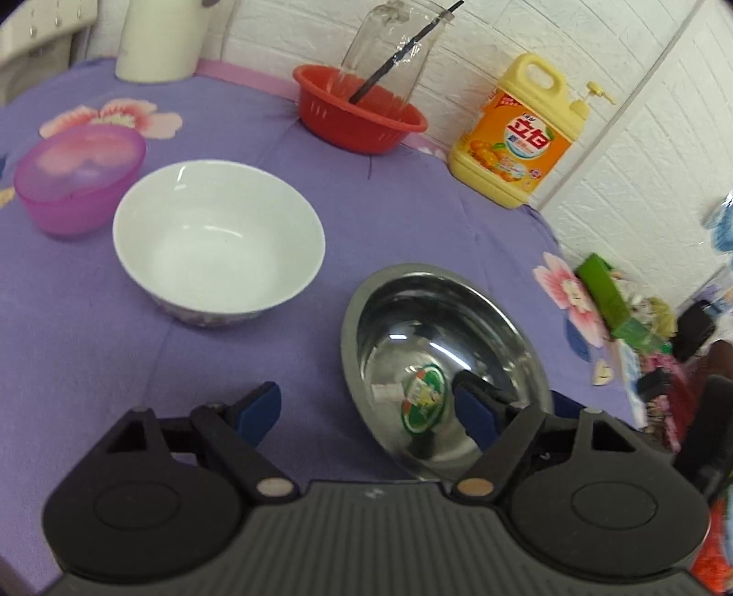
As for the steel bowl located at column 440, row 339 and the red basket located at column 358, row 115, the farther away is the red basket.
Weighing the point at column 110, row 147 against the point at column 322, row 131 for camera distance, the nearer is the point at column 110, row 147.
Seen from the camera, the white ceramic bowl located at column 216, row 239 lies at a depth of 189 mm.
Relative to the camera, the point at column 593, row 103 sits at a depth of 438 mm.
